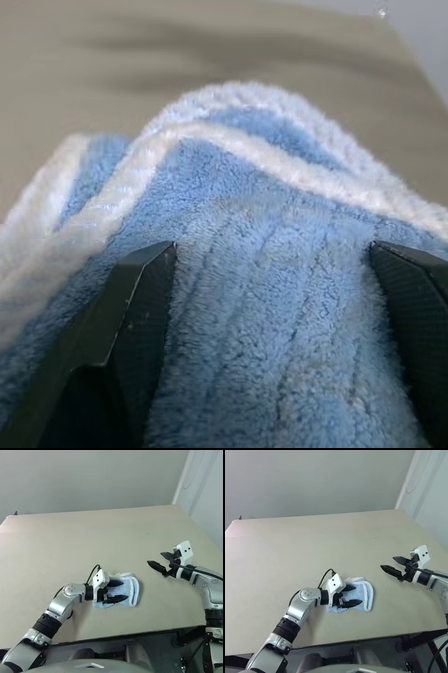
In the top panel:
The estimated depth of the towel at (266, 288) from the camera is 90 mm.
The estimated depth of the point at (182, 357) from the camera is 81 mm.
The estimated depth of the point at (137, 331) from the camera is 68 mm.
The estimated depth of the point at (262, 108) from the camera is 117 mm.
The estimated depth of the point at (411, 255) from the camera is 83 mm.
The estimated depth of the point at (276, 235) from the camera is 101 mm.
